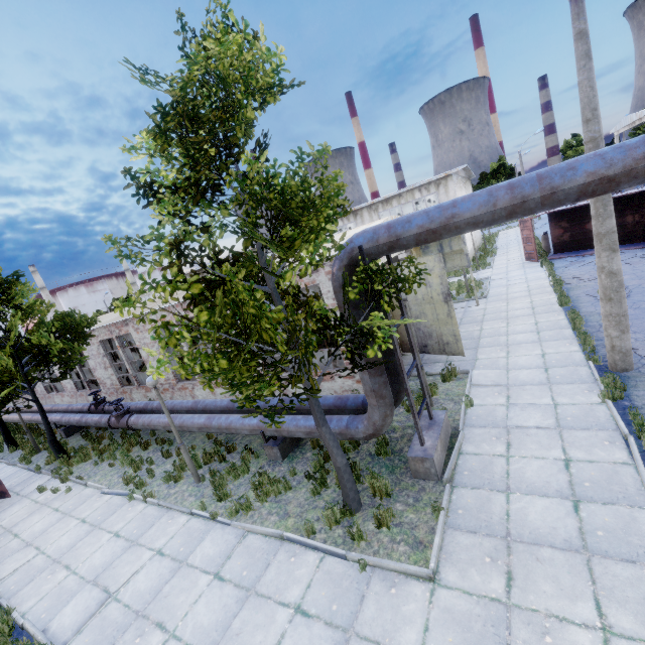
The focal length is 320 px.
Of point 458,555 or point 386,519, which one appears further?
point 386,519

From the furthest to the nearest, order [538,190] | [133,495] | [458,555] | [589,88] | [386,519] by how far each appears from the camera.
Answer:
[133,495] → [589,88] → [386,519] → [458,555] → [538,190]

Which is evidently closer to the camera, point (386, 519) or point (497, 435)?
point (386, 519)

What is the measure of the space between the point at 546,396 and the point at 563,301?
721 centimetres

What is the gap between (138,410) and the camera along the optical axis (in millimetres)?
14484

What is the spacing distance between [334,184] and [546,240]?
2481 centimetres

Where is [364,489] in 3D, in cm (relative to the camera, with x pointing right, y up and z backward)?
(94, -374, -722)

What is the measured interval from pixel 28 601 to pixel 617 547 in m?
11.4

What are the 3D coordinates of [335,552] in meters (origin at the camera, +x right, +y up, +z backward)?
(0.23, -4.16, -5.83)

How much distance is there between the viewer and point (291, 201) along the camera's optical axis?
506 cm

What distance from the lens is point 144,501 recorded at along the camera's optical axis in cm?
923

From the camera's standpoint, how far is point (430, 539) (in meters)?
5.62

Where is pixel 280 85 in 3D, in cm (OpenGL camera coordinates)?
(-60, 339, -461)

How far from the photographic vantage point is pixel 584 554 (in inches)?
185

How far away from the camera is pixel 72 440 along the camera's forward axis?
54.5 feet

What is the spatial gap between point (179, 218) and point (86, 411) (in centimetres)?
1691

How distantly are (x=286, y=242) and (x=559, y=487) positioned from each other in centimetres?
655

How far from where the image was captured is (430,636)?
4332 mm

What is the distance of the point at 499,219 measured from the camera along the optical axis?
4.85 metres

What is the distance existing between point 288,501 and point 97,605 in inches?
162

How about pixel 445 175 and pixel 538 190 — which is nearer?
pixel 538 190

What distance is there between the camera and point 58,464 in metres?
14.2

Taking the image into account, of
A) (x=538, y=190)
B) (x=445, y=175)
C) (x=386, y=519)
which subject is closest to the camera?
(x=538, y=190)
